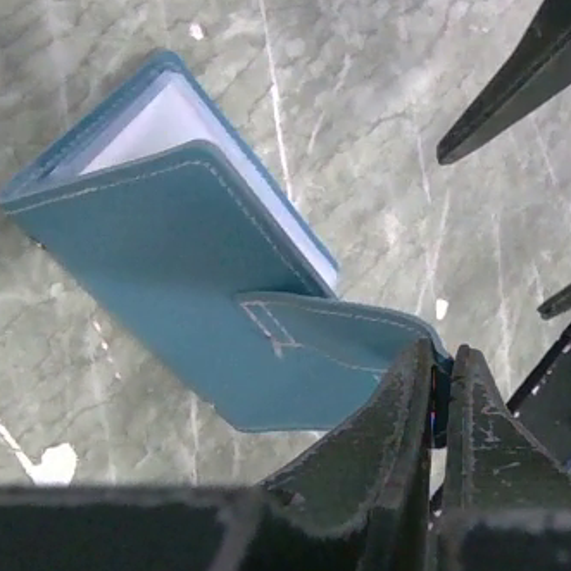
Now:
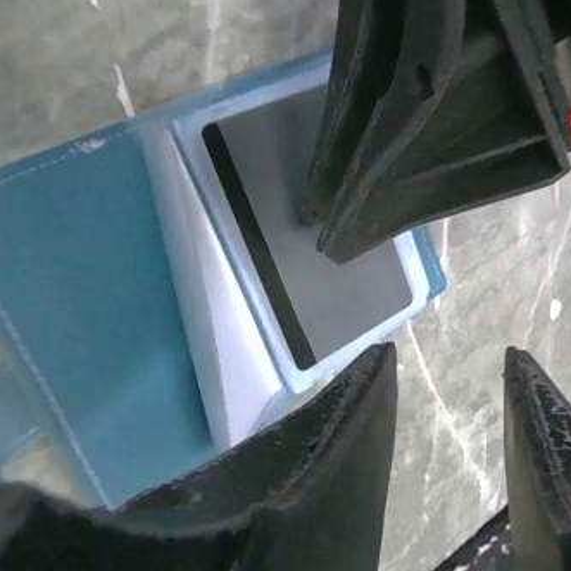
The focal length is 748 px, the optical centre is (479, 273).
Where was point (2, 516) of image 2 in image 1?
on the gripper
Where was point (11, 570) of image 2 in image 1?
on the gripper
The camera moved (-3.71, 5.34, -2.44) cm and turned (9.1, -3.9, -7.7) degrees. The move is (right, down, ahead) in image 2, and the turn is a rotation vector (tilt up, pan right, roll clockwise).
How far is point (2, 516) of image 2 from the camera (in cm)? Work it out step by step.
Match in image 1: it moves with the camera, so can't triangulate
Estimated depth ≈ 3.3 cm
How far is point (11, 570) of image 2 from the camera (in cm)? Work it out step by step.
Match in image 1: it moves with the camera, so can't triangulate
Estimated depth ≈ 3.2 cm
